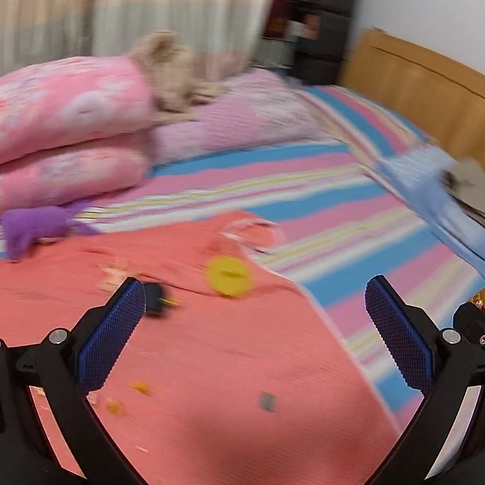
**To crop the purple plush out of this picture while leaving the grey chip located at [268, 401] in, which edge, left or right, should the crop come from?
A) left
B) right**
A

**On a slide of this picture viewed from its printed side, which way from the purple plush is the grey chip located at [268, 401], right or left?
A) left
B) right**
B

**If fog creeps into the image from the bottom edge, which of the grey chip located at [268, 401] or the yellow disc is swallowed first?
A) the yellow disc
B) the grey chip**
B

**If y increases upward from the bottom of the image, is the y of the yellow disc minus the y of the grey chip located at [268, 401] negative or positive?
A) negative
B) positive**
B

